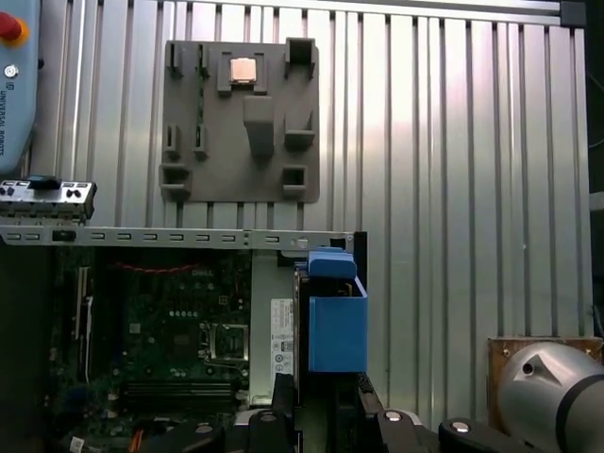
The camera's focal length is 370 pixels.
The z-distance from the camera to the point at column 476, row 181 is 51 cm.
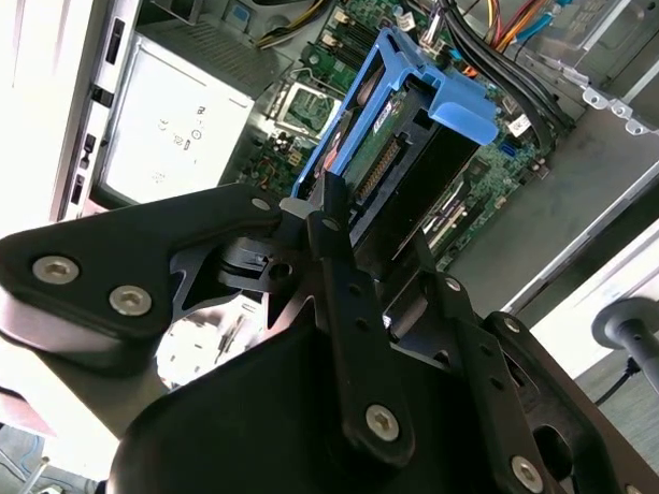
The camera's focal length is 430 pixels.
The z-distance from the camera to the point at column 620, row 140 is 32 cm.
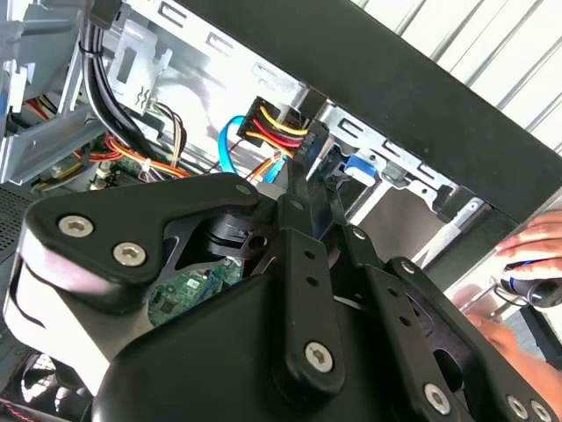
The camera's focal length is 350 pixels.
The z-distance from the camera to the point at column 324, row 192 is 15 cm.
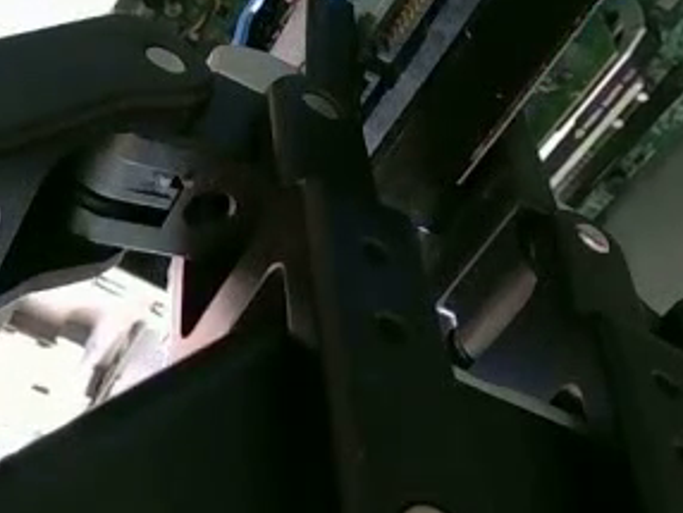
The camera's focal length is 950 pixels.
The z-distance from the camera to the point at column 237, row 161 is 11 cm.
